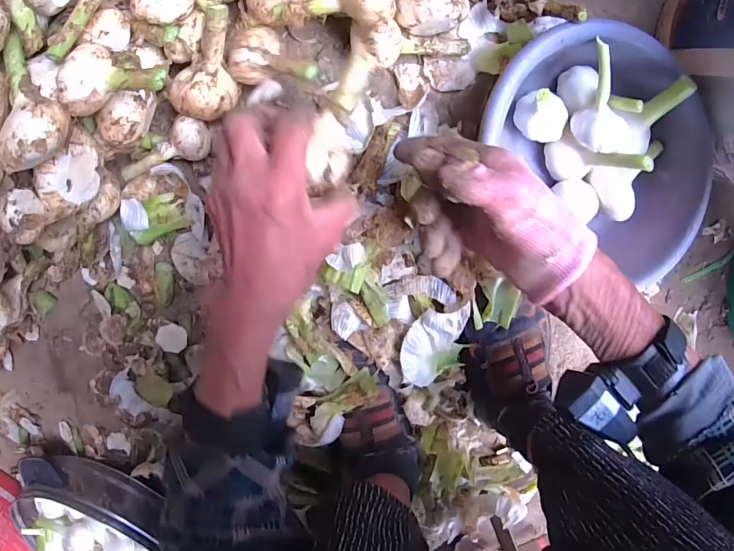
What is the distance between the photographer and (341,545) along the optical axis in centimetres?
23.5

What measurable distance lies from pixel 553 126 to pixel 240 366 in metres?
0.309

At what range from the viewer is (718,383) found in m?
0.224

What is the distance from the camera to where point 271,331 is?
265 millimetres

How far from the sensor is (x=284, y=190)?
23.5 centimetres

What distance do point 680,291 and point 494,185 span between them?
1.353 ft

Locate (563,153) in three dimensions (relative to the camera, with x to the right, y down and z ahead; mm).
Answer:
(171, -109, 357)

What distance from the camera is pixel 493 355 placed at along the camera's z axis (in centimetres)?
40.8

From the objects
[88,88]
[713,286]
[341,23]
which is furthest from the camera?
[713,286]

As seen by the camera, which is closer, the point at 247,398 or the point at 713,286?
the point at 247,398

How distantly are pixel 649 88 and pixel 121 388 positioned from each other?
586 millimetres

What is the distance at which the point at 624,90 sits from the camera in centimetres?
32.3

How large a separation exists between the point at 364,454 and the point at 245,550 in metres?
0.177

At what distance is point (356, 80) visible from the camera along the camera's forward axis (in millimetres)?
271

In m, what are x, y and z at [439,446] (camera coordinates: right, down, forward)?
(0.073, 0.171, 0.424)

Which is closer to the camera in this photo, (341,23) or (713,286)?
(341,23)

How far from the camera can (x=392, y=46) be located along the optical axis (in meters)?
0.305

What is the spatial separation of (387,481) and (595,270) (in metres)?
0.264

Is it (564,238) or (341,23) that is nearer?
(564,238)

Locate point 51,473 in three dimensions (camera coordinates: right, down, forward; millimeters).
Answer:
(-376, 227, 394)

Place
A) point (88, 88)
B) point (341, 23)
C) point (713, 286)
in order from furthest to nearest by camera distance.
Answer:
point (713, 286) → point (341, 23) → point (88, 88)

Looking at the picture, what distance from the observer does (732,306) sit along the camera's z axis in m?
0.473

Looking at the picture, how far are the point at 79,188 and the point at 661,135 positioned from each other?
50.9 cm
